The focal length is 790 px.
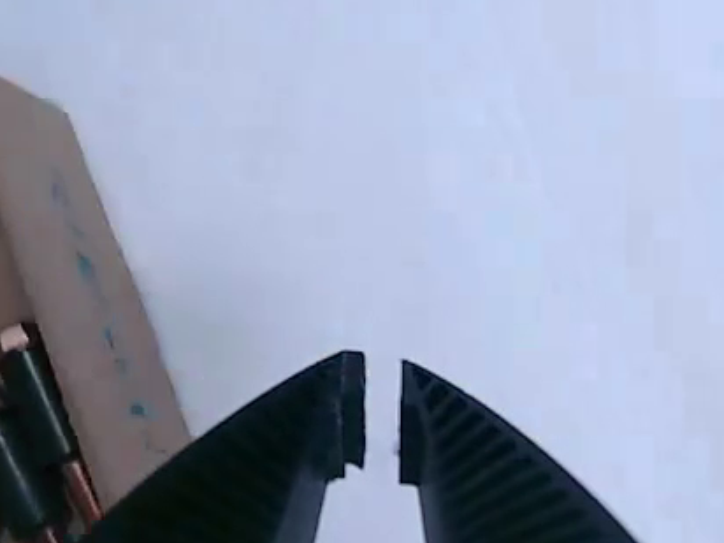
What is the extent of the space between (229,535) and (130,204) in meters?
0.190

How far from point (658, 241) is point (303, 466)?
149 millimetres

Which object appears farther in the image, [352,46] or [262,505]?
[352,46]

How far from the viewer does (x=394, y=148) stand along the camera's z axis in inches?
9.59

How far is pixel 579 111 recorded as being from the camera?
22.9 cm

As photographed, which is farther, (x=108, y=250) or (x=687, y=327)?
(x=108, y=250)

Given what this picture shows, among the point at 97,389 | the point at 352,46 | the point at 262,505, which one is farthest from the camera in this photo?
the point at 352,46

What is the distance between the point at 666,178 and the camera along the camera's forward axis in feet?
0.726

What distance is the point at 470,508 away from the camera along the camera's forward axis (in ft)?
0.325

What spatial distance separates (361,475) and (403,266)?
0.211 ft

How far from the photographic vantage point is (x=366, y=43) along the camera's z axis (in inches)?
9.75

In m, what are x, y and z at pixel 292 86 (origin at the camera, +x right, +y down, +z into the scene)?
(-0.022, -0.059, 0.254)

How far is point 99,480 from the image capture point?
0.202 metres

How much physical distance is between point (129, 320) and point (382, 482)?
91mm

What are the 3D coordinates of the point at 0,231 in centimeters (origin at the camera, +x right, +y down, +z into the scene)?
(-12.0, -1.4, 27.4)

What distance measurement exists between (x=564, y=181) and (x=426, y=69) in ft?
0.181

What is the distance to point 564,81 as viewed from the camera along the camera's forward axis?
0.756ft

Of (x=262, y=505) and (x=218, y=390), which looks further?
(x=218, y=390)

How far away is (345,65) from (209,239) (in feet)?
0.230

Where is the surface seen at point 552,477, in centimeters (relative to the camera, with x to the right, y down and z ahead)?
(2.5, 2.7, 10.4)

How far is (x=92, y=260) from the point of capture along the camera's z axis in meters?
0.241

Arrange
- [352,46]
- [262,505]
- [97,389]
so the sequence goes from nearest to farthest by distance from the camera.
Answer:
[262,505], [97,389], [352,46]

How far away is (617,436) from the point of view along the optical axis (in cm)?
22.1
